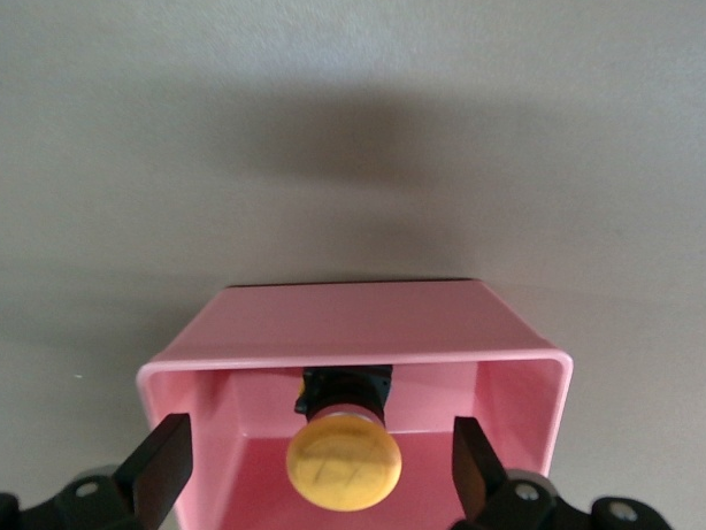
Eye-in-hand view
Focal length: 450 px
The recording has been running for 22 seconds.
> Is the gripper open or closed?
The gripper is open.
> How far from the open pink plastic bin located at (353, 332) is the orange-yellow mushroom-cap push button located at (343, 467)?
45 mm
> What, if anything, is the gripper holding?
The gripper isn't holding anything.
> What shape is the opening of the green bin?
The bin is pink, not green; its opening is roughly rectangular.
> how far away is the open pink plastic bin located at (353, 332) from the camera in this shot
162 mm
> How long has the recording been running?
It has been running for 22 seconds.
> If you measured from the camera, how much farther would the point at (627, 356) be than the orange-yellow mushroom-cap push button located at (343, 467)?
88 mm
